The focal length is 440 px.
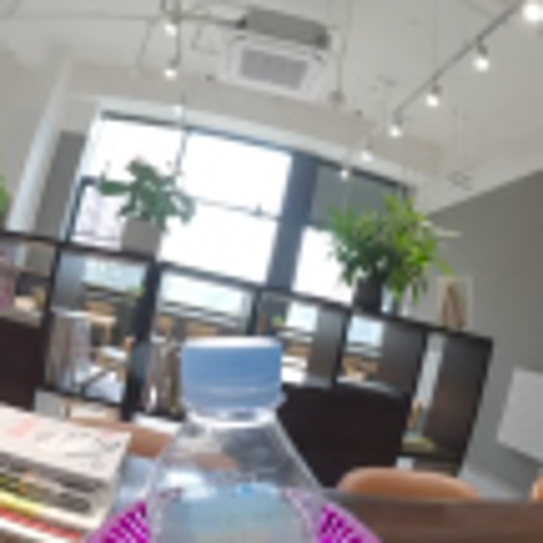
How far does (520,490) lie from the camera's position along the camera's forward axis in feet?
10.223

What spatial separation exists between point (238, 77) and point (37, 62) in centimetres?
369.7

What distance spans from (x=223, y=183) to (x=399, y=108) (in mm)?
3347

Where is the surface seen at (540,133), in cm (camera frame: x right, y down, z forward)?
(300.8, -159.6, 400.8)

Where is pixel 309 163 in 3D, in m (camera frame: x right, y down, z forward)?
(0.607, -1.696, 6.735)

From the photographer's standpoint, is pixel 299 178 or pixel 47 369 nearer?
pixel 47 369

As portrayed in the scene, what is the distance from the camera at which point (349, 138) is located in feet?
20.395

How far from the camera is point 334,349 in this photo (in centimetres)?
171.9

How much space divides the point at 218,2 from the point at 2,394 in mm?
4345

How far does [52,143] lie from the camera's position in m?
5.872

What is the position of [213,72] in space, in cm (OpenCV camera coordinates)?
(-74.0, -279.3, 566.9)

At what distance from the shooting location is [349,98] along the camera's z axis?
5.679 meters

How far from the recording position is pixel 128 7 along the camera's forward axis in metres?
4.317

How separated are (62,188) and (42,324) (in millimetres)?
5245

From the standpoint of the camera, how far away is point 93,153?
6.258 metres

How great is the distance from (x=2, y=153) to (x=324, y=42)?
4540 millimetres

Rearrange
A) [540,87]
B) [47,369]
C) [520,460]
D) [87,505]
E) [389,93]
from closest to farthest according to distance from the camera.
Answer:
[87,505], [47,369], [520,460], [540,87], [389,93]

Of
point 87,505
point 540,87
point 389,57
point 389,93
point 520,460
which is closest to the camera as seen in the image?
point 87,505

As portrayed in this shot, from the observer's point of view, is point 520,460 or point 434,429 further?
point 520,460

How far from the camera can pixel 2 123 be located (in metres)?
5.164

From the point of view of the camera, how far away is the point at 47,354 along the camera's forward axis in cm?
151.5

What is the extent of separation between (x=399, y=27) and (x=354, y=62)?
37.86 inches

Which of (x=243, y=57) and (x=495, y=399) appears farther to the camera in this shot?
(x=495, y=399)
